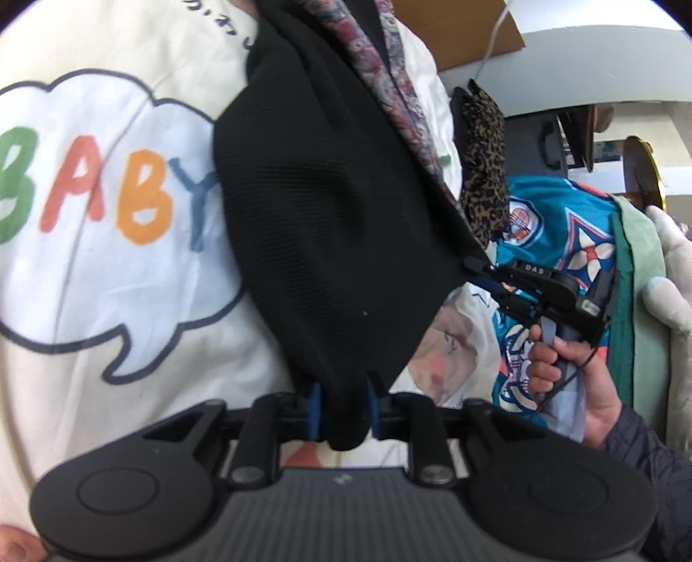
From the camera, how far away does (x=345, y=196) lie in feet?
0.61

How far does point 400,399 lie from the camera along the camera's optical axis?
107 mm

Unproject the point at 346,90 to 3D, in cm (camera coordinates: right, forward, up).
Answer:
(0.3, 20.3, 16.2)

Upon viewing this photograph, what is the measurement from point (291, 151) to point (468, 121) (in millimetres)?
491

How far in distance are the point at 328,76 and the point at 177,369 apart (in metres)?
0.21

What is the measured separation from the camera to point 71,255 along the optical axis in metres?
0.09

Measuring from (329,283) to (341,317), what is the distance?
0.02 meters

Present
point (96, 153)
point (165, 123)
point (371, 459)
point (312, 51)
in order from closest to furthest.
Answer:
point (96, 153) < point (165, 123) < point (312, 51) < point (371, 459)

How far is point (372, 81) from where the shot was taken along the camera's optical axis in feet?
0.71

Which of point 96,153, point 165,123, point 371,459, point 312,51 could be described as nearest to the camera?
point 96,153

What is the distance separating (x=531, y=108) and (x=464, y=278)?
564 mm

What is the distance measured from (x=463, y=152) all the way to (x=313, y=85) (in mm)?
396

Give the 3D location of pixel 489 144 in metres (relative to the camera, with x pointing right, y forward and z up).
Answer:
(0.256, 0.461, 0.278)

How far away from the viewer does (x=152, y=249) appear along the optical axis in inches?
4.71

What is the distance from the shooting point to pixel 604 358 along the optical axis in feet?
1.51

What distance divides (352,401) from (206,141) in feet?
0.55

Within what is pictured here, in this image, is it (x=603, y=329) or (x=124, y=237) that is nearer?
(x=124, y=237)

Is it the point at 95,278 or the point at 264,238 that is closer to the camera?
the point at 95,278

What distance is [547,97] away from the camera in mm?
502

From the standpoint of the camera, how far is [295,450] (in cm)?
17.8

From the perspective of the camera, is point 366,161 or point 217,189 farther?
point 366,161

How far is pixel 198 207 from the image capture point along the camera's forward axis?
0.463 ft

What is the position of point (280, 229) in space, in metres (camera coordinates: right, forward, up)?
(-0.030, 0.149, 0.036)
